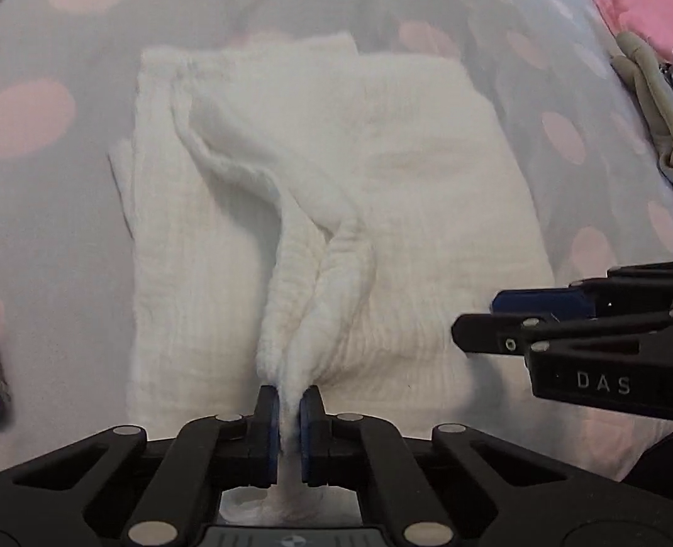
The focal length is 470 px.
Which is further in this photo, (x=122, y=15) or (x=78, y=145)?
(x=122, y=15)

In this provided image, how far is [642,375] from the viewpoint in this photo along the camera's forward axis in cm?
12.1

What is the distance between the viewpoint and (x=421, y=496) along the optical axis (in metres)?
0.071

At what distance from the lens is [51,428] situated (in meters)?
0.203

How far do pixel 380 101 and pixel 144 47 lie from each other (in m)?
0.188

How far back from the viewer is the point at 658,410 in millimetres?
117

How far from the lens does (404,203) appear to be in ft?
0.874

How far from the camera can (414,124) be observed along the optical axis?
0.956ft

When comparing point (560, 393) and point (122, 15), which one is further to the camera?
point (122, 15)

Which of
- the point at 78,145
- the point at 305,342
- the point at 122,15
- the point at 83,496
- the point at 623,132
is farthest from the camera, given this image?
the point at 623,132

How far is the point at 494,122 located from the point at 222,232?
0.207 metres

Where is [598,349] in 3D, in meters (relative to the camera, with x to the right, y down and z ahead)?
(0.093, 0.026, 0.147)

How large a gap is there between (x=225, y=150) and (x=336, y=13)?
254 mm

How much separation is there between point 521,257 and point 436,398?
0.378ft

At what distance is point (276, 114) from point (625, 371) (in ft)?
0.764

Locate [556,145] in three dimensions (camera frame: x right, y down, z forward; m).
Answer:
(0.238, -0.137, 0.455)

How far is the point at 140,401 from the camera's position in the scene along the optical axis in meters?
0.206

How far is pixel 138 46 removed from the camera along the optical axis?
312mm

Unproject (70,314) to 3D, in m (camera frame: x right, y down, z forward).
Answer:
(-0.145, 0.022, 0.227)

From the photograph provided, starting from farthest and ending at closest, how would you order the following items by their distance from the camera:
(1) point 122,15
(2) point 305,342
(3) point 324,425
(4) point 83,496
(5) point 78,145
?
(1) point 122,15, (5) point 78,145, (2) point 305,342, (3) point 324,425, (4) point 83,496

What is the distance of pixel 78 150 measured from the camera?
0.264 meters

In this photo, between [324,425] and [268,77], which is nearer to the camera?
[324,425]

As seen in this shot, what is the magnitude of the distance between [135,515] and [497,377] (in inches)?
8.21
